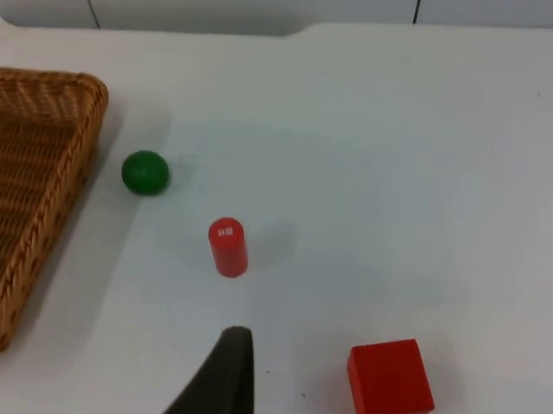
Q1. If the green ball and the red cylinder at pixel 227,237 traded places in a tray, with the red cylinder at pixel 227,237 moving to where the green ball is, which way in the image would the red cylinder at pixel 227,237 move, right or left?
A1. left

Q2. If you crop this photo from the top edge downward, is the red cube at pixel 389,381 the last of the two to be cut away, compared with the red cylinder at pixel 227,237?
A2. yes

Q3. If each half of the frame held a separate inventory, which half's inventory, left or right, would be missing the green ball?
A3. right

